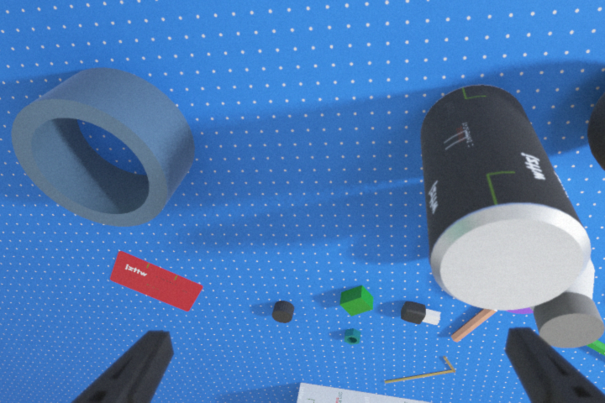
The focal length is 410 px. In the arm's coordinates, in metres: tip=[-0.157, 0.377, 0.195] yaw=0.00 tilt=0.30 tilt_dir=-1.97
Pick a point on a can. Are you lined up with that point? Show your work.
Can: pixel (496, 204)
Spot straight below the gripper: (371, 79)
Error right in the picture ≈ 0.056 m
Error up in the picture ≈ -0.001 m
Picture right, in the arm's axes = (cos(yaw), sin(yaw)) = (cos(0.00), sin(0.00)) = (1.000, 0.000)
Picture up, in the arm's axes = (-sin(yaw), cos(yaw)) = (0.000, 1.000)
Move = error right × picture right + error up × picture up = 0.056 × (1.000, 0.000) + (-0.001) × (0.000, 1.000) = (0.056, -0.001) m
Goal = tip + move = (-0.157, 0.377) + (0.056, -0.001) = (-0.101, 0.376) m
Distance to move = √(0.056² + (-0.001)²) = 0.056 m
Lined up (within 0.02 m)? 0.056 ≥ 0.02, so no
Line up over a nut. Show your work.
Nut: pixel (352, 336)
Spot straight below the gripper: (371, 79)
Error right in the picture ≈ -0.008 m
Error up in the picture ≈ -0.272 m
Picture right, in the arm's axes = (cos(yaw), sin(yaw)) = (cos(0.00), sin(0.00)) = (1.000, 0.000)
Picture up, in the arm's axes = (-sin(yaw), cos(yaw)) = (0.000, 1.000)
Move = error right × picture right + error up × picture up = -0.008 × (1.000, 0.000) + (-0.272) × (0.000, 1.000) = (-0.008, -0.272) m
Goal = tip + move = (-0.157, 0.377) + (-0.008, -0.272) = (-0.165, 0.105) m
Distance to move = √((-0.008)² + (-0.272)²) = 0.272 m
Already lined up (within 0.02 m)? 0.272 ≥ 0.02, so no
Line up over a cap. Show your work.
Cap: pixel (283, 311)
Spot straight below the gripper: (371, 79)
Error right in the picture ≈ -0.075 m
Error up in the picture ≈ -0.235 m
Picture right, in the arm's axes = (cos(yaw), sin(yaw)) = (cos(0.00), sin(0.00)) = (1.000, 0.000)
Picture up, in the arm's axes = (-sin(yaw), cos(yaw)) = (0.000, 1.000)
Move = error right × picture right + error up × picture up = -0.075 × (1.000, 0.000) + (-0.235) × (0.000, 1.000) = (-0.075, -0.235) m
Goal = tip + move = (-0.157, 0.377) + (-0.075, -0.235) = (-0.232, 0.142) m
Distance to move = √((-0.075)² + (-0.235)²) = 0.247 m
Already lined up (within 0.02 m)? 0.247 ≥ 0.02, so no
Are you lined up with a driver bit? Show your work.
Driver bit: pixel (472, 324)
Spot straight below the gripper: (371, 79)
Error right in the picture ≈ 0.106 m
Error up in the picture ≈ -0.235 m
Picture right, in the arm's axes = (cos(yaw), sin(yaw)) = (cos(0.00), sin(0.00)) = (1.000, 0.000)
Picture up, in the arm's axes = (-sin(yaw), cos(yaw)) = (0.000, 1.000)
Move = error right × picture right + error up × picture up = 0.106 × (1.000, 0.000) + (-0.235) × (0.000, 1.000) = (0.106, -0.235) m
Goal = tip + move = (-0.157, 0.377) + (0.106, -0.235) = (-0.051, 0.142) m
Distance to move = √(0.106² + (-0.235)²) = 0.258 m
Lined up (within 0.02 m)? 0.258 ≥ 0.02, so no
